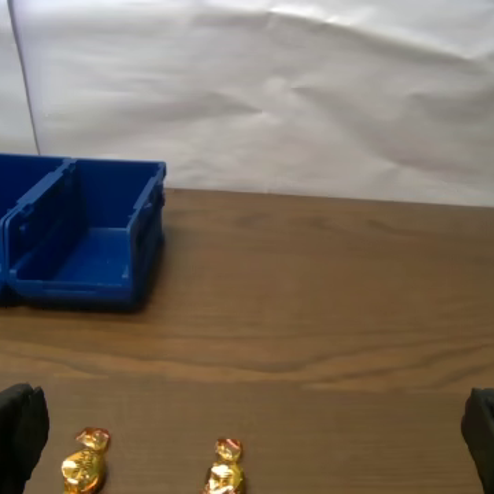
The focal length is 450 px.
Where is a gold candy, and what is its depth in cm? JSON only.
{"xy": [84, 467], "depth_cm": 24.2}
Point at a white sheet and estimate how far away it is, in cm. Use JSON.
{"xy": [461, 102], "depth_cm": 55.6}
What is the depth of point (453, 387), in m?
0.328
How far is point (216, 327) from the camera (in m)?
0.371
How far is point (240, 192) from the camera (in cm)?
61.2
